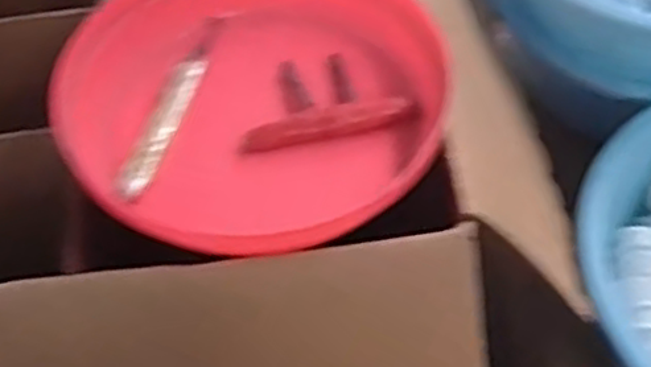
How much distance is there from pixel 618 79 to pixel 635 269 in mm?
165

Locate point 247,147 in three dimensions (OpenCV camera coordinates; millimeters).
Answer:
(-47, -23, 550)

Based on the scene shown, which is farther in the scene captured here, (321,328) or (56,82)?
(56,82)

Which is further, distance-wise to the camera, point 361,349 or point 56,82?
point 56,82

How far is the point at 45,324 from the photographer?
0.486 meters

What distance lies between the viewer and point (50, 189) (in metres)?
0.629

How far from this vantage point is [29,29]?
0.677 metres

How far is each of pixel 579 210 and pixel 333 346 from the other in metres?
0.254

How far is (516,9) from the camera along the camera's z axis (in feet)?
2.572

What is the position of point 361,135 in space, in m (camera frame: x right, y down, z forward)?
(0.022, -0.030, 0.544)

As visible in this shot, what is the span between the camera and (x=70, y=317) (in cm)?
48.4

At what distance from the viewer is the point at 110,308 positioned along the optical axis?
0.482 metres

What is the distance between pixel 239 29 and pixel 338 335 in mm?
227

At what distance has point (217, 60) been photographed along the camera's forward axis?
58.6 cm

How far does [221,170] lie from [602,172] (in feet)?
0.994

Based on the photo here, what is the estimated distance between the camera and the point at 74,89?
536mm

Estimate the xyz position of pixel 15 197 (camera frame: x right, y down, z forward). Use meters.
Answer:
(-0.209, 0.008, 0.619)

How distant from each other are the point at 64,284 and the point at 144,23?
18.1 cm

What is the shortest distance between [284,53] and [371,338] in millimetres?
208

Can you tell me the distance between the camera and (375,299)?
48.1 cm
